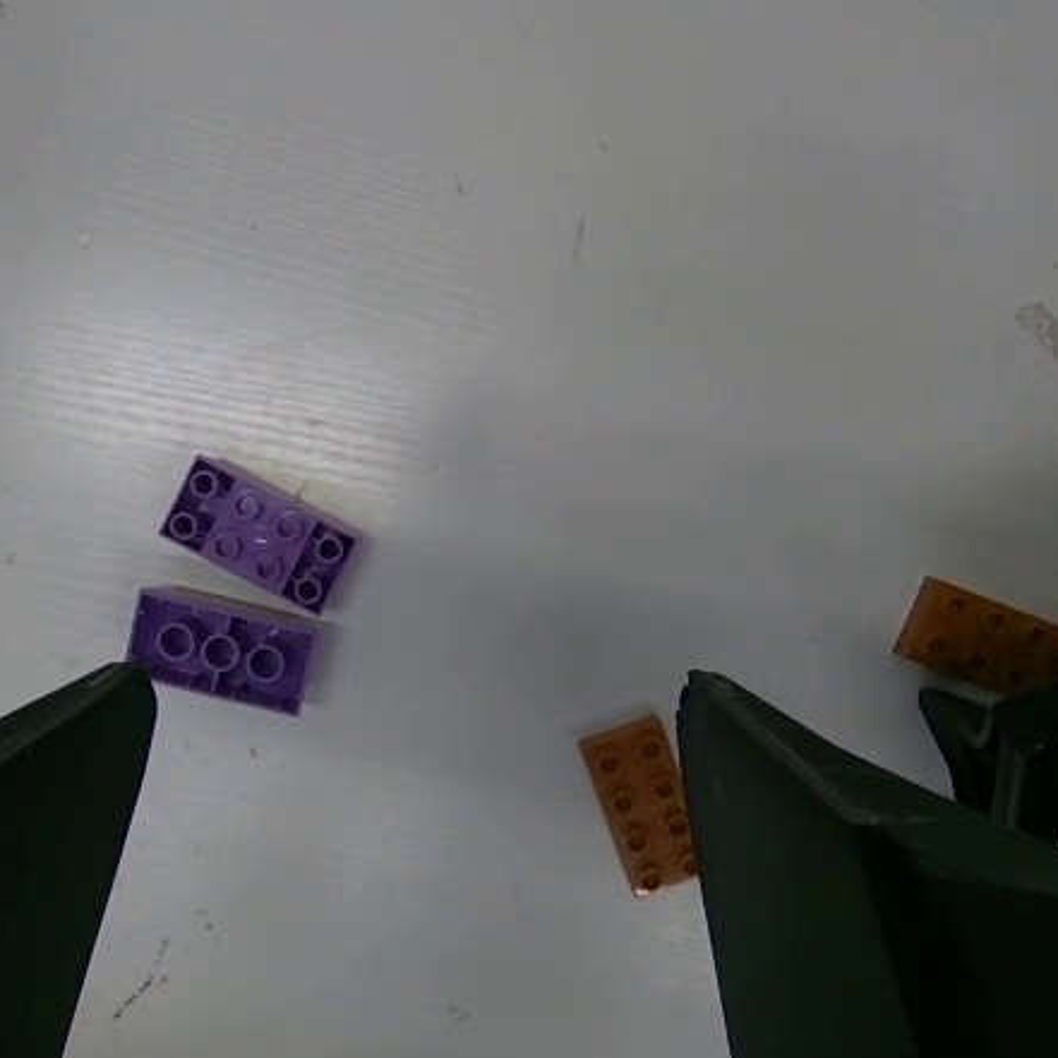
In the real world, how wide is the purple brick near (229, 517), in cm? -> The width of the purple brick near (229, 517) is 3.2 centimeters.
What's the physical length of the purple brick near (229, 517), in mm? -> Lengthwise, the purple brick near (229, 517) comes in at around 62 millimeters.
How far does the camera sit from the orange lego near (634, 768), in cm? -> The estimated depth of the orange lego near (634, 768) from the camera is 35.0 centimeters.
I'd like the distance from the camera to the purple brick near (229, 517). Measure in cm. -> The purple brick near (229, 517) appears at a camera distance of 32.5 centimeters.
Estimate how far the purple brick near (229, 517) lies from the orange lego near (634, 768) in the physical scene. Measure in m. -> The actual distance between the orange lego near (634, 768) and the purple brick near (229, 517) is close to 0.173 meters.
